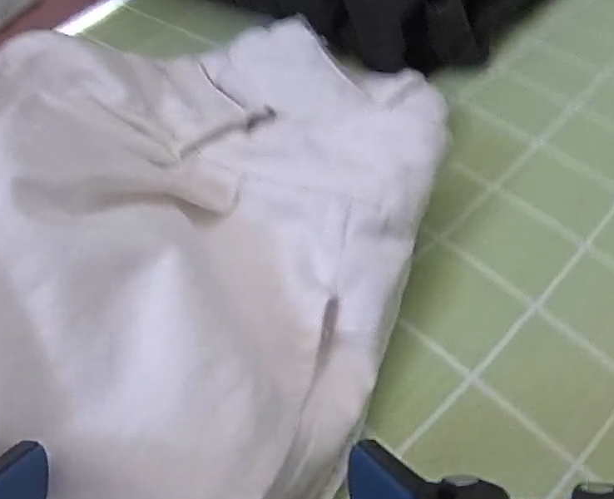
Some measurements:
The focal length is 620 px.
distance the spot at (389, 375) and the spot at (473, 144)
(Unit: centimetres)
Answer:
About 12.2cm.
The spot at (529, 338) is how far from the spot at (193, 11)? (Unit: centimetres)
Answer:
About 31.0cm.
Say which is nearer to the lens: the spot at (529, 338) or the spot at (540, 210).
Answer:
The spot at (529, 338).
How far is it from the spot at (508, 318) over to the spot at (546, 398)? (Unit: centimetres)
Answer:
About 3.4cm.
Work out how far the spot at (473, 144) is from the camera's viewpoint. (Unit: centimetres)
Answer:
About 27.4cm.
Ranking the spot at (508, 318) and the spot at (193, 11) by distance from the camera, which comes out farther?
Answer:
The spot at (193, 11).
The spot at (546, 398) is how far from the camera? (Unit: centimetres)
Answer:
About 19.4cm.
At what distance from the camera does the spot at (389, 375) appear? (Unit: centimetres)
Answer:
About 20.8cm.
